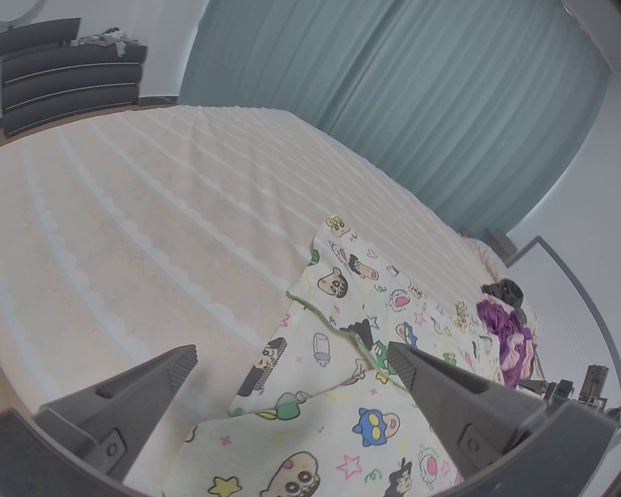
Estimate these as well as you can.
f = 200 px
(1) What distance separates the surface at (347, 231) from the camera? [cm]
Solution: 38.2 cm
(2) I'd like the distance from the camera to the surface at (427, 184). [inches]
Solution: 54.1 in
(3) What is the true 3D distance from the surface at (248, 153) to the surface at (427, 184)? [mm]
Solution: 1414 mm
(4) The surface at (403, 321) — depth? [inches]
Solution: 11.8 in
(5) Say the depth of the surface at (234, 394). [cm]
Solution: 13.4 cm
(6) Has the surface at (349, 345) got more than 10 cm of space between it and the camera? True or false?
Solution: true
